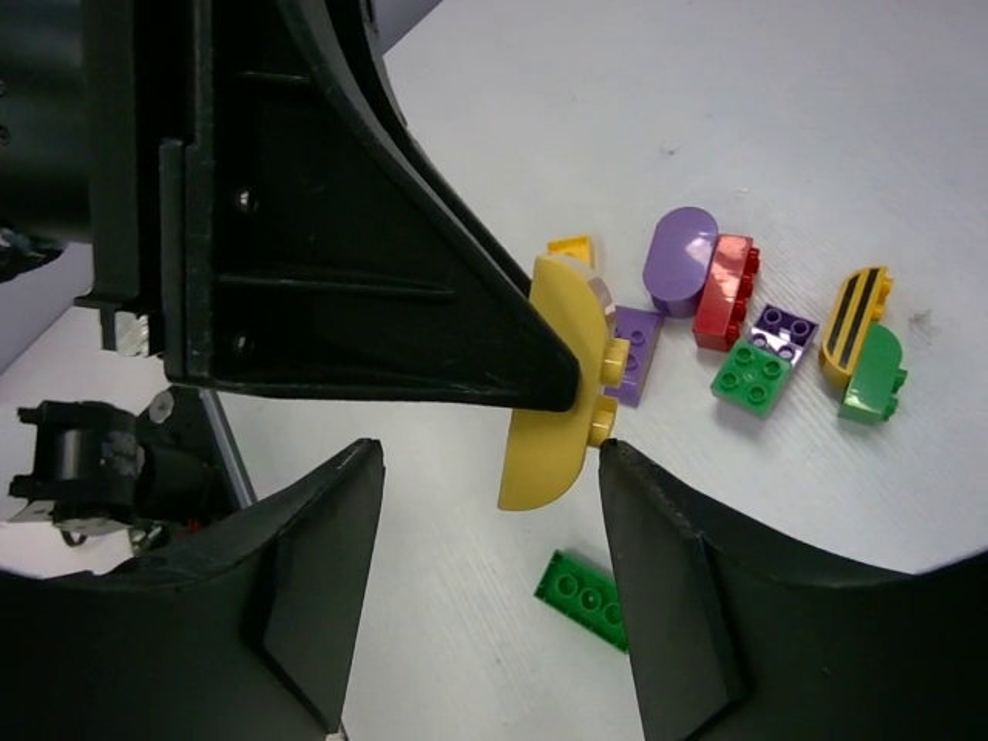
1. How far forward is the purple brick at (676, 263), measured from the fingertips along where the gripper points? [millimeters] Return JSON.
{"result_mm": 206}
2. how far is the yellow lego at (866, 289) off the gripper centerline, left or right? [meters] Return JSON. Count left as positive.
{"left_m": -0.20}
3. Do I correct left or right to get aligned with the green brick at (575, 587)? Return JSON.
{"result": "right"}
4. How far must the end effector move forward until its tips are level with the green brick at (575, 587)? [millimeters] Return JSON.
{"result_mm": 55}
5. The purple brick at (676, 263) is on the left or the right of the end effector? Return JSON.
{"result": "right"}
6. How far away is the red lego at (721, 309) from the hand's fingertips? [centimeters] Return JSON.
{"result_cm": 24}
